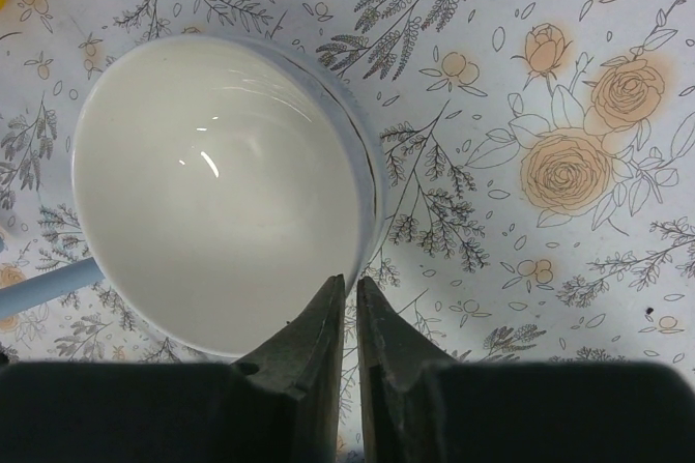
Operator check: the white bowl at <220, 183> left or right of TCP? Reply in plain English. Left!
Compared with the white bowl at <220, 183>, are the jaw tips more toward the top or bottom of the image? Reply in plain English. The jaw tips are closer to the bottom edge than the white bowl at <220, 183>.
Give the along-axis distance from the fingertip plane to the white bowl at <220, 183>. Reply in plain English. Approx. 6.5 cm.
